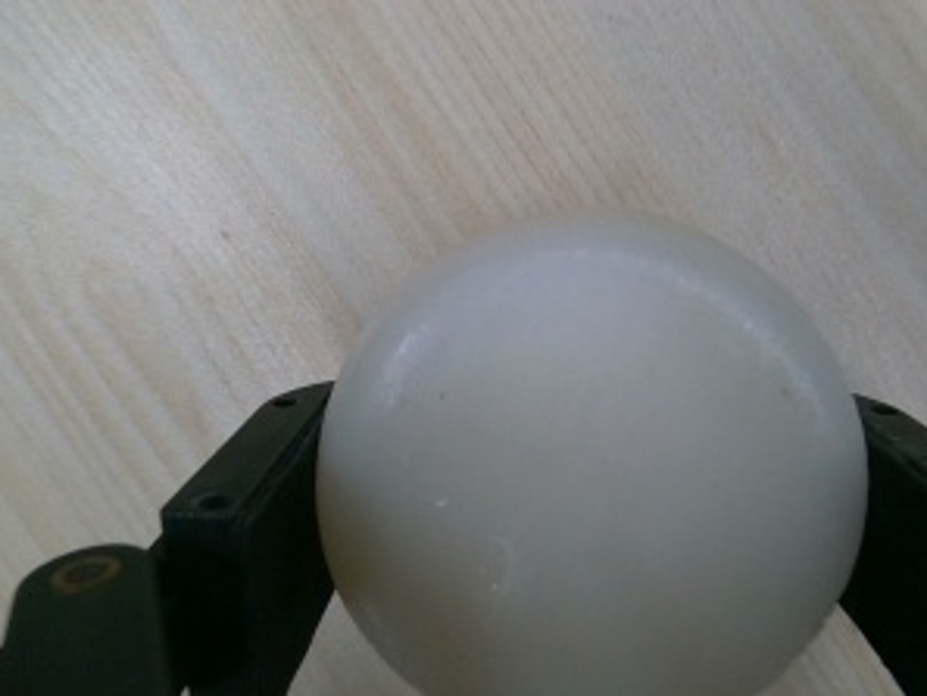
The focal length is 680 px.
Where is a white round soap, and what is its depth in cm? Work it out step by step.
Location: (591, 460)
Edge pixels: (319, 479), (866, 479)
Span in the image = 866 - 319 = 547 px
True span ~ 6.2 cm
Depth = focal length * true span / span in the image = 680 * 6.2 / 547 = 7.7 cm
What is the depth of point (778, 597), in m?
0.07
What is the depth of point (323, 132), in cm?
11.6
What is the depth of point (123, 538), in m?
0.13
